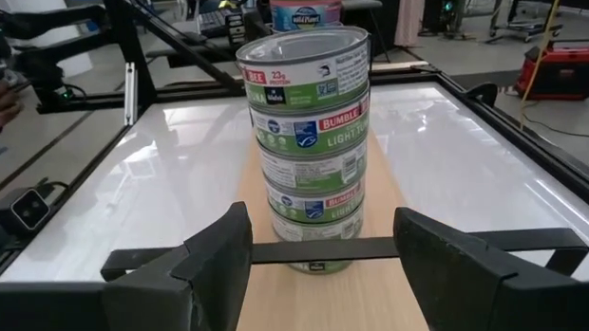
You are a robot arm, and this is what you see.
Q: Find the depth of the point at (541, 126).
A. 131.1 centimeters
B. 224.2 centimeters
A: B.
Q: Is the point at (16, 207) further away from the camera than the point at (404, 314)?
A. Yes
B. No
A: A.
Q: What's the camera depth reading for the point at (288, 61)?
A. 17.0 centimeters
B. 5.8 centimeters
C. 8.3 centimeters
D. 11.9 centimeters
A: A.
